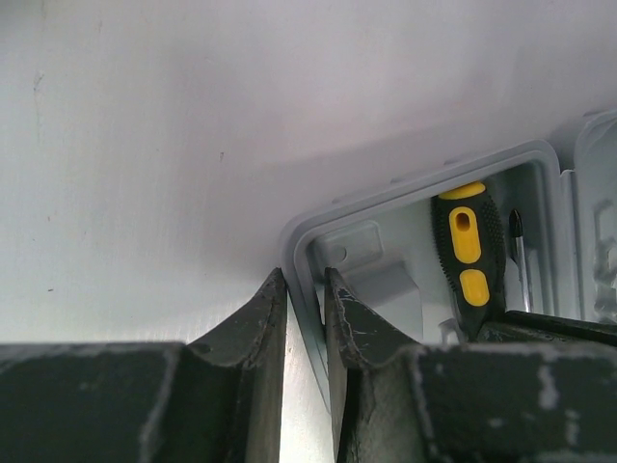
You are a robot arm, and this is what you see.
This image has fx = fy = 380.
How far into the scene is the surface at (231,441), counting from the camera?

I'd say 2.1 in.

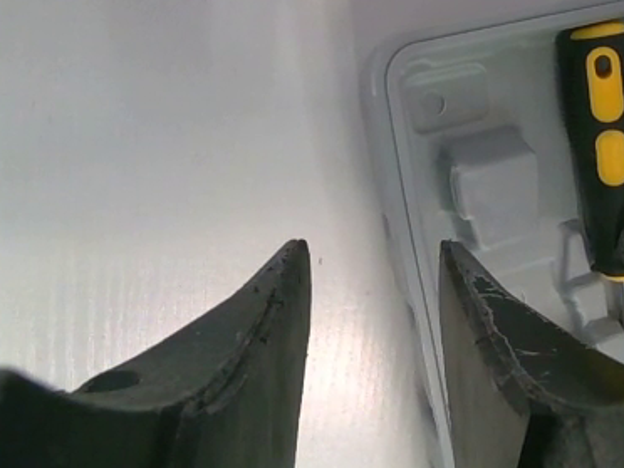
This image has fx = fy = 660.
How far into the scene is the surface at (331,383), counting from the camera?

I'd say 8.5 in.

